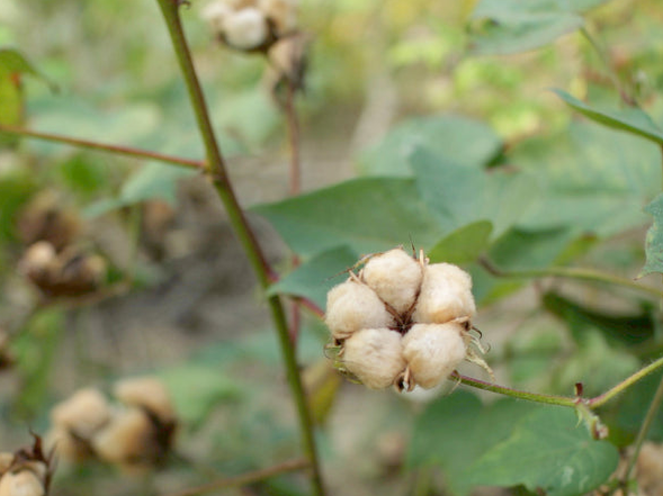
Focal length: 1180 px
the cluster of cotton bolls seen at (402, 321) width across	5 centimetres
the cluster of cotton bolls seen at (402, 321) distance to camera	38 centimetres
